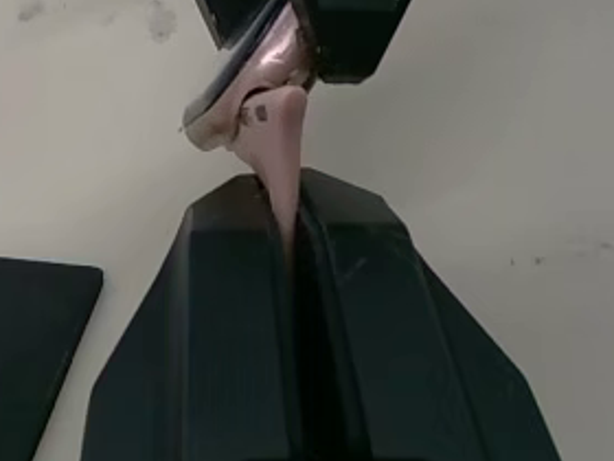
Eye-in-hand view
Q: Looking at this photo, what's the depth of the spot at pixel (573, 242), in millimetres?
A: 166 mm.
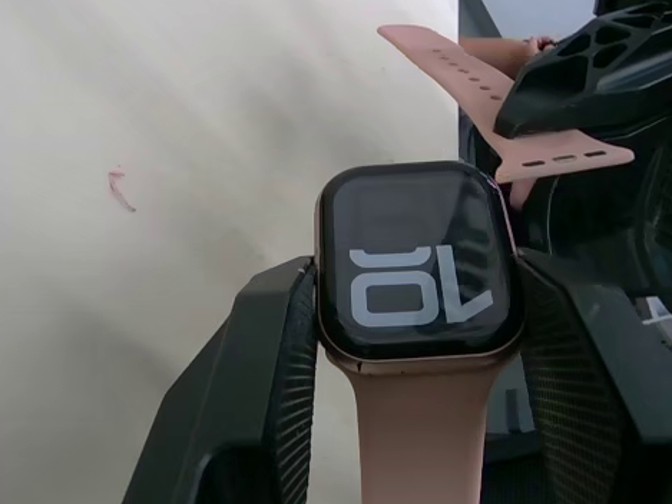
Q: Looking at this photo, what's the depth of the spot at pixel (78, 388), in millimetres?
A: 116 mm.
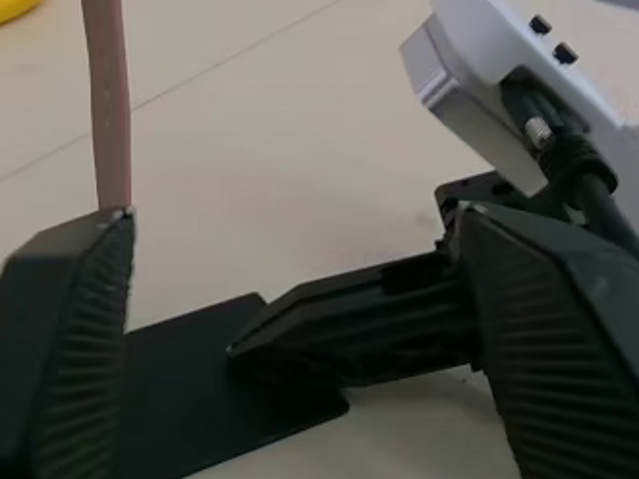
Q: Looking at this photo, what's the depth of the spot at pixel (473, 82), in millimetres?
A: 169 mm.
